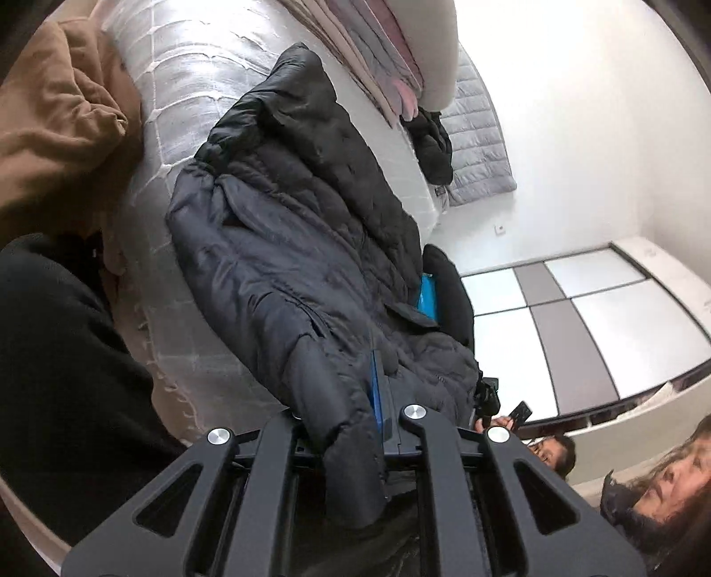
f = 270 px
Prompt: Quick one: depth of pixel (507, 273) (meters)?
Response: It's 2.16m away.

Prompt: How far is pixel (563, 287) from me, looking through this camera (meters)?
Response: It's about 1.58m away.

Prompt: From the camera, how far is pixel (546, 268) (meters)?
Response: 1.92m.

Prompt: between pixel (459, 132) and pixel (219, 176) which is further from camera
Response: Farther: pixel (459, 132)

